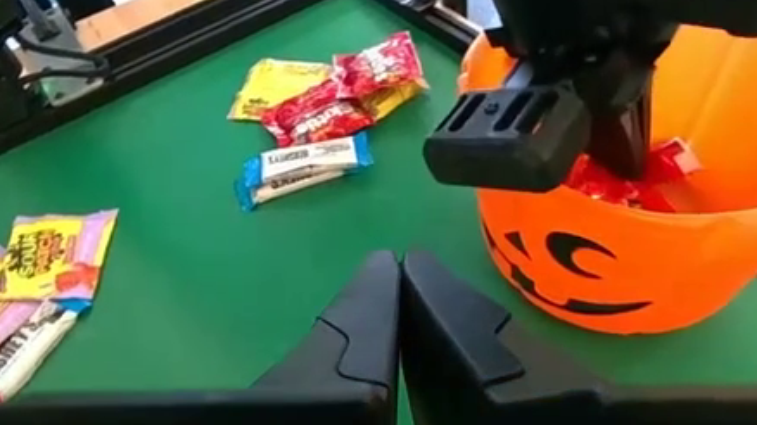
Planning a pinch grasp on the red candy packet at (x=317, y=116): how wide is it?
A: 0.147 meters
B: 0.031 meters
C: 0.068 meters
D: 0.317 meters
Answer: C
